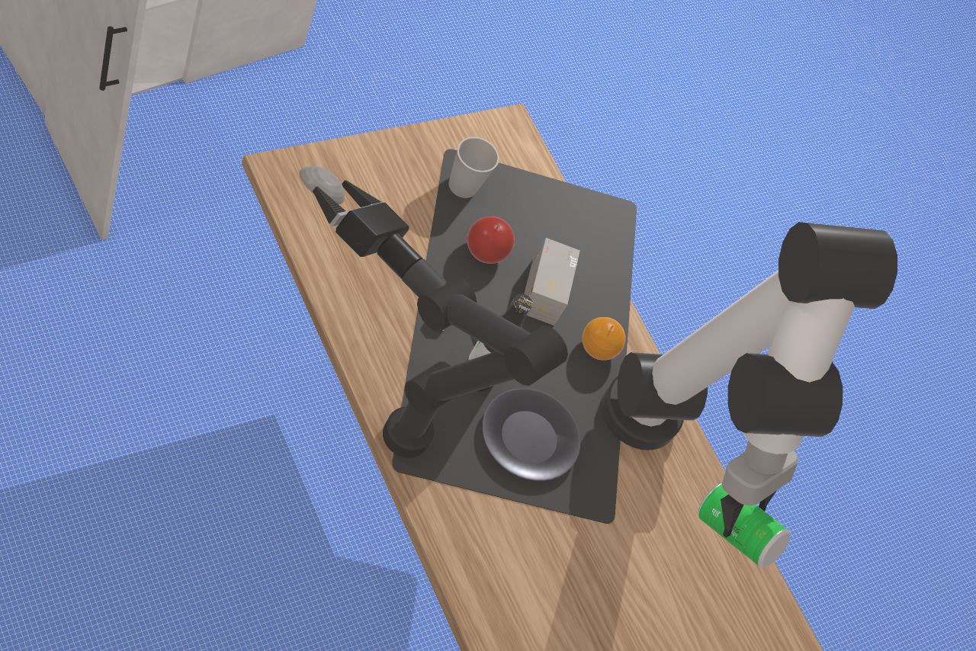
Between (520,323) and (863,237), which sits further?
(520,323)

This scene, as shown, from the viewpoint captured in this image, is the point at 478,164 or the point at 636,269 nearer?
the point at 478,164

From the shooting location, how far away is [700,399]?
2.394 m

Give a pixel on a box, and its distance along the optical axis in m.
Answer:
(551, 280), 2.509 m

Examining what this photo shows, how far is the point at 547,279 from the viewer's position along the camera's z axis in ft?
8.225

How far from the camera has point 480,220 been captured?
99.87 inches

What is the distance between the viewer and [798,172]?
151.35 inches

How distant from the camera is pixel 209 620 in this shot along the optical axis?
2.766 meters

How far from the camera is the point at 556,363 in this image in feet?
6.470

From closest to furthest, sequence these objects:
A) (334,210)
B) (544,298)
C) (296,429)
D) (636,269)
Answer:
(334,210)
(544,298)
(296,429)
(636,269)

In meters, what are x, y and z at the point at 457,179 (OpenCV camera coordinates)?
(-0.052, -0.254, 2.593)

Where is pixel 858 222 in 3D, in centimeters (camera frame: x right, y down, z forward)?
(95.2, -26.5, 381.7)

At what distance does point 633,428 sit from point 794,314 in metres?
0.571

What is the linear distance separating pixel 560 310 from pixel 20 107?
1.415 m

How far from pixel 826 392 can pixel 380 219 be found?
67.1cm

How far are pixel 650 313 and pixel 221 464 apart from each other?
1087 mm

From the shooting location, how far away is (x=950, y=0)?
4.411m

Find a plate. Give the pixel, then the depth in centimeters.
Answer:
(531, 434), 241.6 centimeters

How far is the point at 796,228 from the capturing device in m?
1.930
